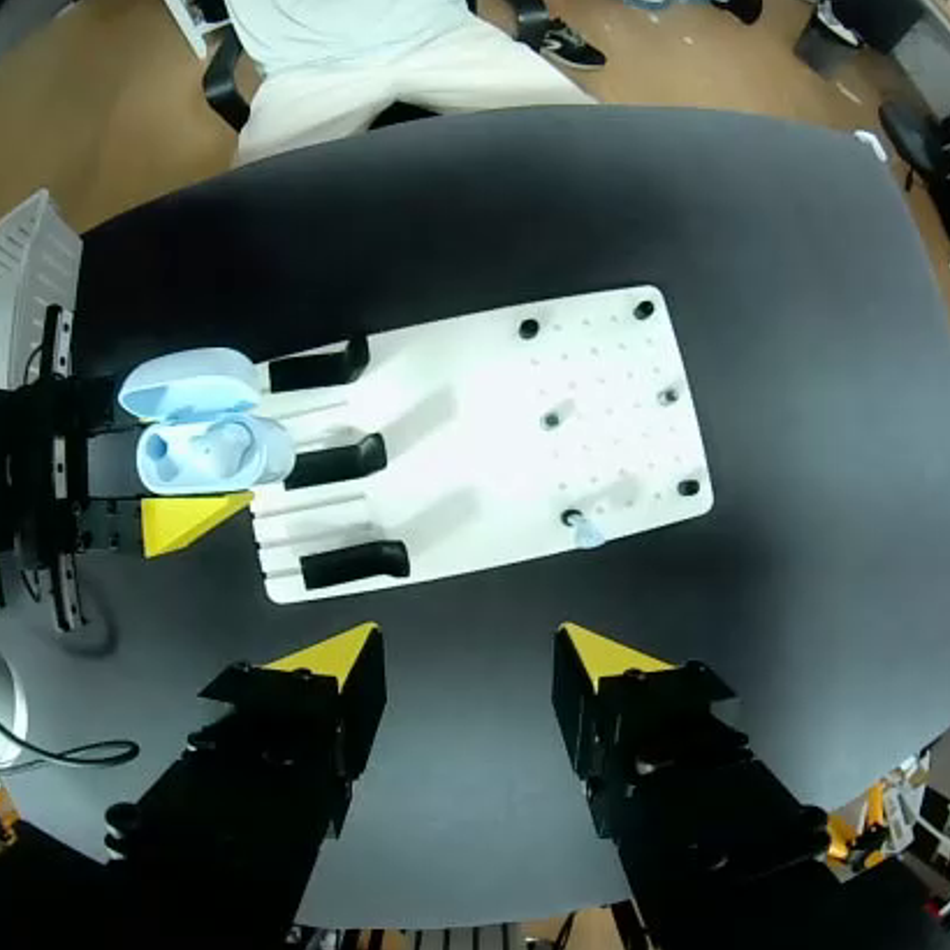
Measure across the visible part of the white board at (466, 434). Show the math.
Physical size ≈ 15.7 cm
Opposite edges: (443, 320), (494, 565)
Size in pixels = √((494 − 443)² + (565 − 320)²) = 250 px
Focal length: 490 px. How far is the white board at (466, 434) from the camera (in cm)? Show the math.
Distance from the camera = focal length × physical size / size in pixels = 490 × 15.7 / 250 = 30.8 cm
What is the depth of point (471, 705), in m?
0.29
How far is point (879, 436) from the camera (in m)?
0.32
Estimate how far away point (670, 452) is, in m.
0.30
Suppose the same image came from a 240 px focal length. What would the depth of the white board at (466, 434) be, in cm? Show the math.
Distance from the camera = focal length × physical size / size in pixels = 240 × 15.7 / 250 = 15.1 cm
